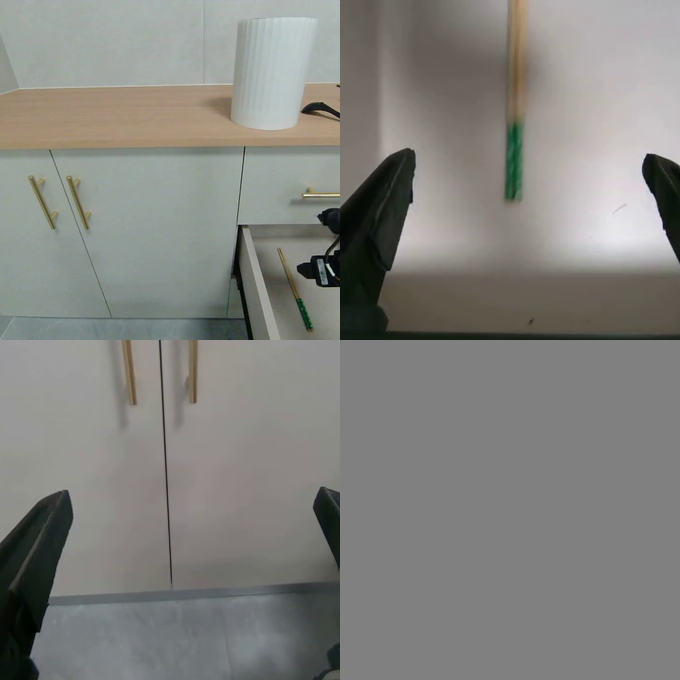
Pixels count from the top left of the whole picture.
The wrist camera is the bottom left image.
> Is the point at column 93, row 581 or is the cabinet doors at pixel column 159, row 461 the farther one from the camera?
the point at column 93, row 581
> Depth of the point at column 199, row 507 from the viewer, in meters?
~0.598 m
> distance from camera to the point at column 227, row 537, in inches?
~25.7 in
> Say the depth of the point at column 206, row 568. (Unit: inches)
~28.0 in
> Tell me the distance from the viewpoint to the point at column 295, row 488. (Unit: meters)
~0.582 m
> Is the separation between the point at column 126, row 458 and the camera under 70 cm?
yep
